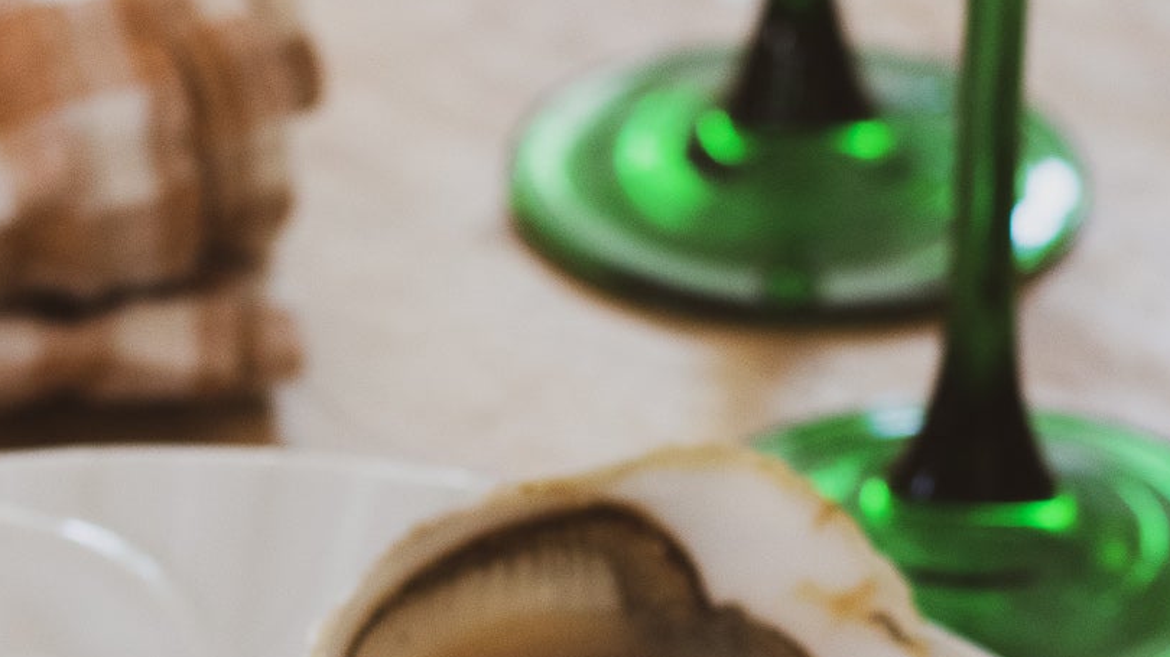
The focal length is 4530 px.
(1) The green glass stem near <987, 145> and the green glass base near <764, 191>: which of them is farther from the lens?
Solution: the green glass base
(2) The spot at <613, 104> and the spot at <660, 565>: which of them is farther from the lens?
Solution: the spot at <613, 104>
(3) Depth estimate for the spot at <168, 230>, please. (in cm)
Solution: 57.5 centimeters
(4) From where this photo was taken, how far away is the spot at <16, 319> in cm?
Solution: 57.7 centimeters
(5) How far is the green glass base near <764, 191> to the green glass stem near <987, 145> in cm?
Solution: 10.6 centimeters
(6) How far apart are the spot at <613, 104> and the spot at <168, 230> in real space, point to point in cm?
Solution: 9.4 centimeters
